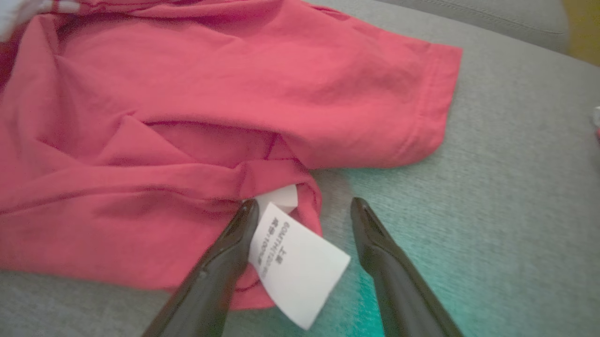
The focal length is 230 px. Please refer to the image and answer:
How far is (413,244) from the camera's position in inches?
3.83

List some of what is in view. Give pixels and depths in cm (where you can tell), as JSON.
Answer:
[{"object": "white care label", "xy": [295, 257]}, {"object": "garment", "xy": [187, 117], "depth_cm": 9.7}]

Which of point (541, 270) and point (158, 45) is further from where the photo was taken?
point (158, 45)

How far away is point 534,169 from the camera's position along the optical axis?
118mm

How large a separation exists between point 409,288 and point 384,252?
1.4 cm

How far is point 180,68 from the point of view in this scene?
0.430 feet

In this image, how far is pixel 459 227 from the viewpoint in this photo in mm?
101

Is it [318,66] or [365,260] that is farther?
[318,66]

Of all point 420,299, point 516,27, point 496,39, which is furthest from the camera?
point 516,27

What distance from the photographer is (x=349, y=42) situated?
126mm

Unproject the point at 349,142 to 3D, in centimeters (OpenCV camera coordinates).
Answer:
(2.2, -2.0, 10.3)

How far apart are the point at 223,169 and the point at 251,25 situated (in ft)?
0.370

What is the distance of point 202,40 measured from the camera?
0.145 meters

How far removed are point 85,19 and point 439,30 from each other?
0.269 metres

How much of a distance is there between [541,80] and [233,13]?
226 mm

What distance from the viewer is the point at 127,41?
14.2 centimetres

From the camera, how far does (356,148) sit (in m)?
0.105

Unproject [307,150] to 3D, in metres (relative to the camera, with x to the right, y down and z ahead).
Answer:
(0.003, -0.016, 0.101)
